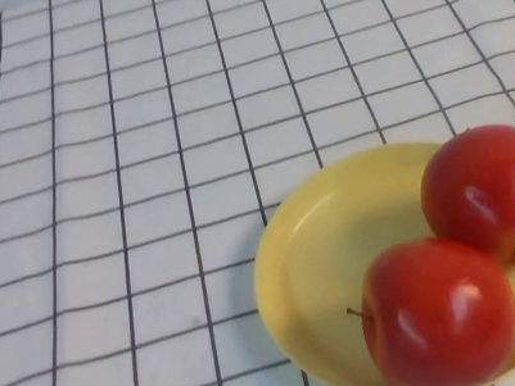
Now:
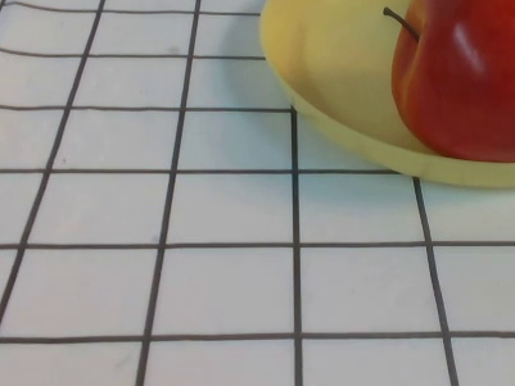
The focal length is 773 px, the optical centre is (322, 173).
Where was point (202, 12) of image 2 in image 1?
[205, 272]
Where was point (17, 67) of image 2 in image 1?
[87, 376]
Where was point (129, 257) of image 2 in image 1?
out of view
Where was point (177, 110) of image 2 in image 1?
[216, 384]
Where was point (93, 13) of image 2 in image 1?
[125, 299]
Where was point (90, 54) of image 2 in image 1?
[136, 345]
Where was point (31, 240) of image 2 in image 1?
out of view
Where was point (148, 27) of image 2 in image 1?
[170, 302]
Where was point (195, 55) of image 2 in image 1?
[213, 322]
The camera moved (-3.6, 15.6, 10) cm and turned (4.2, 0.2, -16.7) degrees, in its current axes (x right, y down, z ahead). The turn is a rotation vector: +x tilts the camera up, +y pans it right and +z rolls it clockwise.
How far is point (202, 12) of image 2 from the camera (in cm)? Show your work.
Same point in image 1: (205, 272)
Lens distortion: small
With the camera's turn undone = (205, 272) rotated by (-4.2, -0.2, 16.7) degrees = (169, 291)
Disparity in y = 291 - 12 = 279 px
Pixels from centre = 291 - 173 = 118 px
Depth = (focal length · move down - pixels from centre · move ahead) / disparity = (773 · 15.6 - 118 · 10) / 279 = (12058.8 - 1180) / 279 = 10878.8 / 279 = 39.0 cm
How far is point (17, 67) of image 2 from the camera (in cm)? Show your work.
Same point in image 1: (87, 376)
Lens distortion: small
With the camera's turn undone = (87, 376) rotated by (-4.2, -0.2, 16.7) degrees = (22, 358)
Disparity in y = 358 - 67 = 291 px
Pixels from centre = 358 - 173 = 185 px
Depth = (focal length · move down - pixels from centre · move ahead) / disparity = (773 · 15.6 - 185 · 10) / 291 = (12058.8 - 1850) / 291 = 10208.8 / 291 = 35.1 cm
